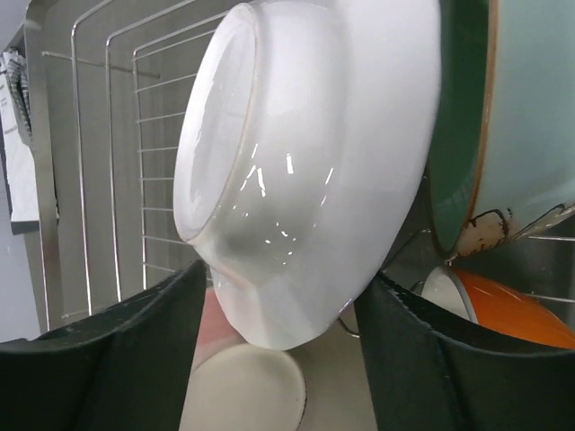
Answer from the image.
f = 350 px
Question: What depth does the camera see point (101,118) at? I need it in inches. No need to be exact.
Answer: 18 in

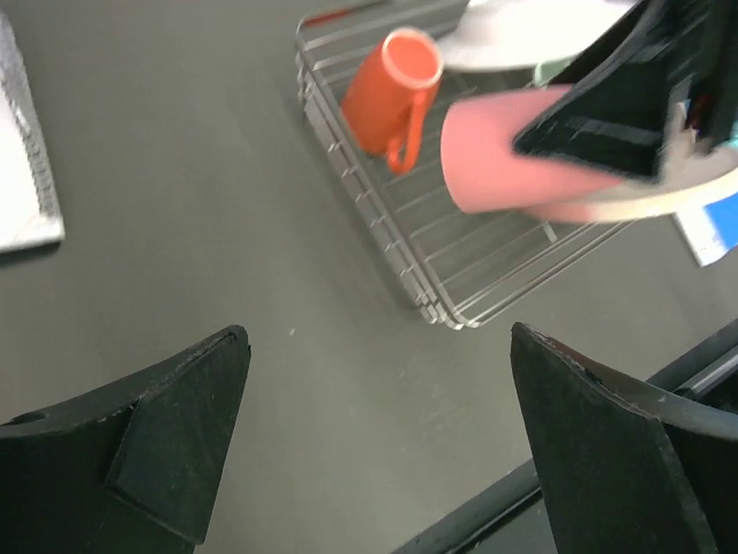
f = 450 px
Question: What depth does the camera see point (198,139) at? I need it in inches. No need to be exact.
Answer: 18 in

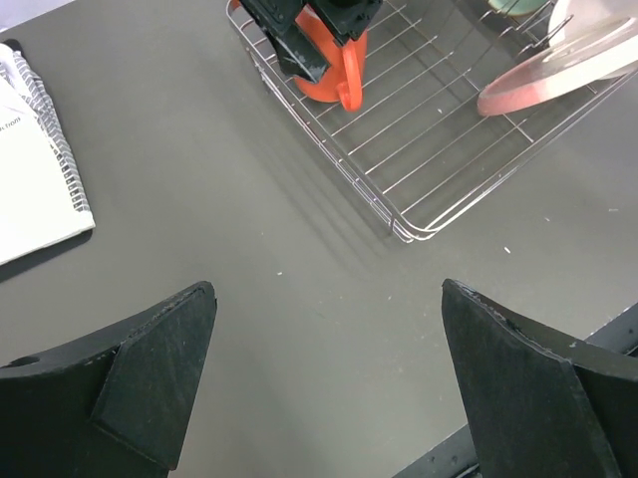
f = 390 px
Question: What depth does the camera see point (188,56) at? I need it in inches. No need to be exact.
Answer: 20 in

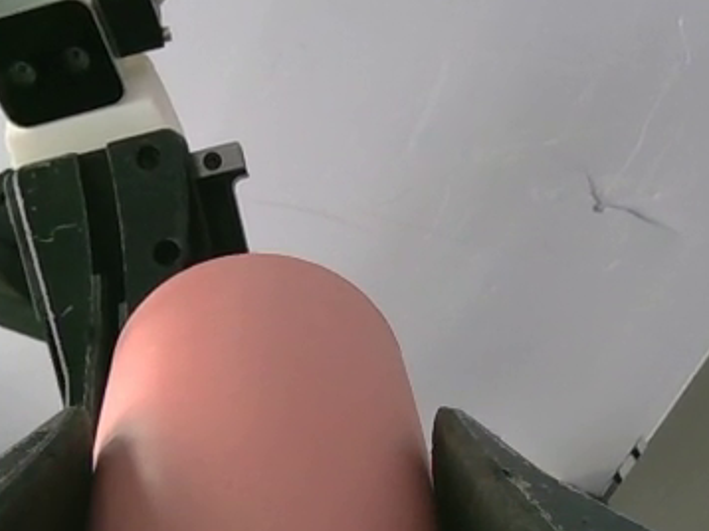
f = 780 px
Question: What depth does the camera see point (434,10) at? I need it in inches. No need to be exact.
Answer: 26 in

